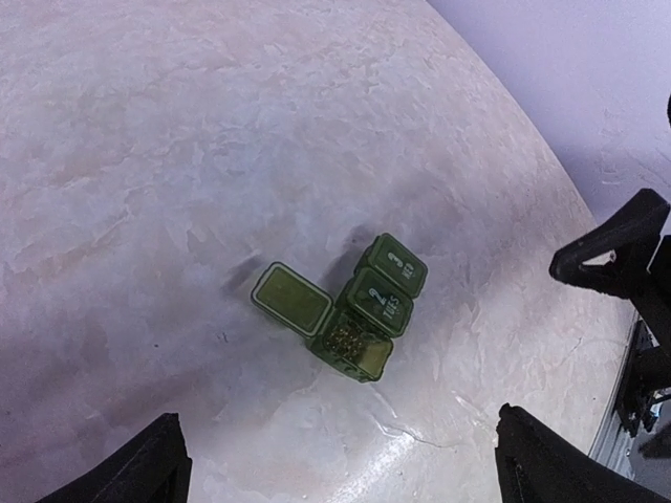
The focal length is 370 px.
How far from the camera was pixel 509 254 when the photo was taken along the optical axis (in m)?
0.329

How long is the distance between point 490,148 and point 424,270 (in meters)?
0.241

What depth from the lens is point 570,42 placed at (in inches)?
18.03

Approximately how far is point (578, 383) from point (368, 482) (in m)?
0.263

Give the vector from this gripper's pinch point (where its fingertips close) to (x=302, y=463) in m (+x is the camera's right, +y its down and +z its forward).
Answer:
(-0.020, 0.063, 0.082)

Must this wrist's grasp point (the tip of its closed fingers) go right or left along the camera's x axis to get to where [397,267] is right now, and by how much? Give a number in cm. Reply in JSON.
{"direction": "right", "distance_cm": 3.6}

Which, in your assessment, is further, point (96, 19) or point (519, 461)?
point (96, 19)

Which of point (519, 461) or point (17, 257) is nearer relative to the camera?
point (519, 461)

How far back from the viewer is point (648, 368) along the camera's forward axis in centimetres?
35.6

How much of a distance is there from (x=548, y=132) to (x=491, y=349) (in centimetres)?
48.2

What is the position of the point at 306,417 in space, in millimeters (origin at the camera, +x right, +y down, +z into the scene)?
(-16, 90, 189)

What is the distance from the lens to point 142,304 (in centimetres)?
17.3

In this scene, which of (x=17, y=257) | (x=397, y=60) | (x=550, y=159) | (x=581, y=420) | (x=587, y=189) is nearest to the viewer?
(x=17, y=257)

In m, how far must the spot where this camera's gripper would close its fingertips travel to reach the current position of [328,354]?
0.098

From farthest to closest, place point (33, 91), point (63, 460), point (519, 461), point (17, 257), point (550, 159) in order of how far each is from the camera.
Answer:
point (550, 159)
point (33, 91)
point (17, 257)
point (63, 460)
point (519, 461)

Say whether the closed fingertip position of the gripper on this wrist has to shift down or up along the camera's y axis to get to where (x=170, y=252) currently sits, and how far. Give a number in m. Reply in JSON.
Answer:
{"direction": "up", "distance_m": 0.051}

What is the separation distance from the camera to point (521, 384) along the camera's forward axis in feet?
0.894

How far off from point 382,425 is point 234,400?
9.0cm

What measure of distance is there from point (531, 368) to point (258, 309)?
0.240 m

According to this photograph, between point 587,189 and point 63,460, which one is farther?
point 587,189

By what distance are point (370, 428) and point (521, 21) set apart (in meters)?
0.660

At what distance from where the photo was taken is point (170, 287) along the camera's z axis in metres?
0.183

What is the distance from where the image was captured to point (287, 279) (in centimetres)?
19.8

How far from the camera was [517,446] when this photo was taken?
80 millimetres

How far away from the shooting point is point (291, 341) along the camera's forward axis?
0.666 feet

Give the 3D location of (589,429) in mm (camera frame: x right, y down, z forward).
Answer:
(267, 187, 296)

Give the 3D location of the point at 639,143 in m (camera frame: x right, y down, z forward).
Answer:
(0.492, -0.177, 0.444)
